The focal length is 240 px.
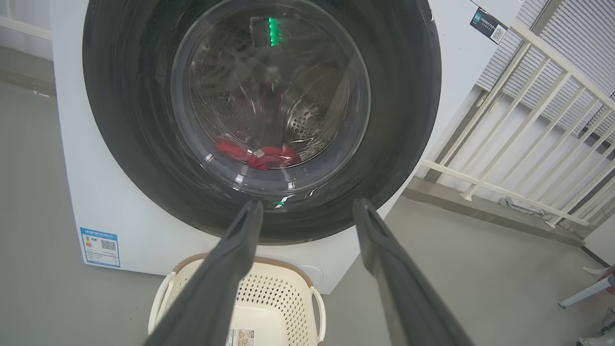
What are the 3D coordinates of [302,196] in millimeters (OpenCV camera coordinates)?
(-10, 52, 438)

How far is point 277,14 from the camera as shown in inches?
12.52

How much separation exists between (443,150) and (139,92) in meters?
1.625

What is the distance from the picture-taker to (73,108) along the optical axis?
1.031ft

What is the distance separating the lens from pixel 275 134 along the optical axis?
1.525ft

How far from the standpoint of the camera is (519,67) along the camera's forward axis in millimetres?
1237

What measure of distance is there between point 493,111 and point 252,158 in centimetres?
155.4

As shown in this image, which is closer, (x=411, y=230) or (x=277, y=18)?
(x=277, y=18)

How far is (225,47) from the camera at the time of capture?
13.75 inches

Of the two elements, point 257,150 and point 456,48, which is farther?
point 257,150

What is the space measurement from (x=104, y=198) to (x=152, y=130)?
0.587ft

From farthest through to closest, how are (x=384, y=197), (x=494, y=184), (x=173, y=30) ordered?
(x=494, y=184)
(x=384, y=197)
(x=173, y=30)

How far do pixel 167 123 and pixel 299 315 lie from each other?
46.4cm

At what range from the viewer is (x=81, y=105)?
313 millimetres

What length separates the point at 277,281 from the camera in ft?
1.773

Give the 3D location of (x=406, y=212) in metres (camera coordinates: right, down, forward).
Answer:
(0.531, 0.238, 1.256)

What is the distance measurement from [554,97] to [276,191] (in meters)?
1.848

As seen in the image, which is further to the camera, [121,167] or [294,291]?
[294,291]

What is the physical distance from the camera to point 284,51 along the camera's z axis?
364mm

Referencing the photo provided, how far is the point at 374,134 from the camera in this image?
374 mm

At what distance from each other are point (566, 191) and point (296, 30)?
2.549 m

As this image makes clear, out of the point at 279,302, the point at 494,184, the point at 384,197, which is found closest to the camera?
the point at 384,197

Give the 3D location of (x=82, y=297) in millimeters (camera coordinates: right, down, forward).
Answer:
(-454, 259, 442)
